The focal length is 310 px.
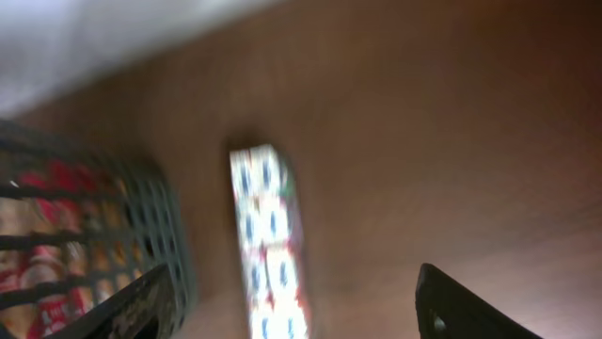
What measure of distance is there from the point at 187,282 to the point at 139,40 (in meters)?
0.364

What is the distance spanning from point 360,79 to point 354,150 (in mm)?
95

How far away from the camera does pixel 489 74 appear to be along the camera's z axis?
0.366 meters

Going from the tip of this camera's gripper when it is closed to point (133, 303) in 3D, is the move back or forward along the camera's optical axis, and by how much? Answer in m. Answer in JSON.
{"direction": "back", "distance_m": 0.023}

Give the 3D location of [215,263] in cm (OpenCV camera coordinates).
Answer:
(-11.2, 12.9, 41.5)

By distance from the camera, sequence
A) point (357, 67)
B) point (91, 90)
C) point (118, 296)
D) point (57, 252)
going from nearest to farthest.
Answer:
point (118, 296), point (57, 252), point (357, 67), point (91, 90)

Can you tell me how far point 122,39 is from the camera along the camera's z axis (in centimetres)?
44.8

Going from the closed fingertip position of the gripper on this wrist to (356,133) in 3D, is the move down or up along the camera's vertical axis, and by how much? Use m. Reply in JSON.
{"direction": "up", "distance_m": 0.080}

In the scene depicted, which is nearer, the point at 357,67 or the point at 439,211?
the point at 439,211

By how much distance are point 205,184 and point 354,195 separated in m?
0.208

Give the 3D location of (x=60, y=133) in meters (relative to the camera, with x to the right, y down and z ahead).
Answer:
(-0.396, -0.058, 0.503)

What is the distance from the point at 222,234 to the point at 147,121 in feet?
0.695

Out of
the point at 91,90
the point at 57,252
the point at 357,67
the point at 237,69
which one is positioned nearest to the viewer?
the point at 57,252

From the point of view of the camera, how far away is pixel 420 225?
362 mm

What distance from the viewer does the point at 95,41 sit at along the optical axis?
439 millimetres

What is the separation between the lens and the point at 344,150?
394mm

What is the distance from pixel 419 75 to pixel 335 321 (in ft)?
1.058

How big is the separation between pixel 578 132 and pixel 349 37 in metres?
0.289

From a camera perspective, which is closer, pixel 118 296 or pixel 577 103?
pixel 118 296

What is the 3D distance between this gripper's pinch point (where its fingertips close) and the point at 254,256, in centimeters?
25.2

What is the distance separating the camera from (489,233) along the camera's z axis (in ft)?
1.132

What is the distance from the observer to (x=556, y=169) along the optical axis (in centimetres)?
33.8

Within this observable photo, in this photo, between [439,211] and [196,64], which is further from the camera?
[196,64]

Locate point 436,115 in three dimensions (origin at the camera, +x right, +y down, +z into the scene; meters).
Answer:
(0.170, -0.065, 0.374)

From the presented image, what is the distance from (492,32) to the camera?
1.217 feet

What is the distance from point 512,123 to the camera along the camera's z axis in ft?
1.160

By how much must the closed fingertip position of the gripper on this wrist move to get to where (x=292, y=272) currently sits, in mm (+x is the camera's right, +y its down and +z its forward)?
(-6, 76, 231)
